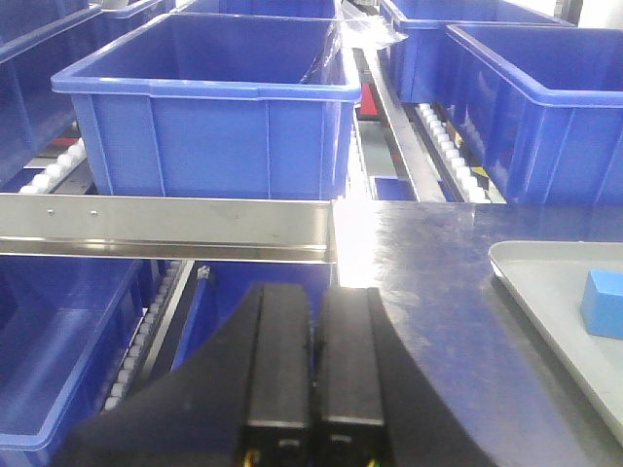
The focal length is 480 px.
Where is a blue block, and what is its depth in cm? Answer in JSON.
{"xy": [604, 305], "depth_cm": 33.6}
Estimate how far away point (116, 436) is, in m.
0.062
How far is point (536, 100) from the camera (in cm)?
54.1
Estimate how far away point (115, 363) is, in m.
1.203
